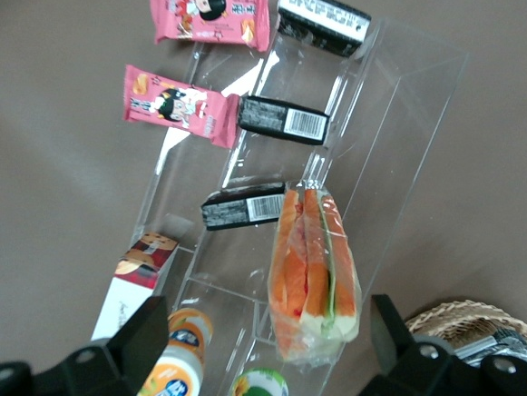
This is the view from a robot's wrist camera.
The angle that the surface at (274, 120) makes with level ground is 3 degrees.
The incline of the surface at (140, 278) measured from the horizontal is 6 degrees.
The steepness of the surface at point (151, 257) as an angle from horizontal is 90 degrees.
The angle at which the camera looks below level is 78 degrees.
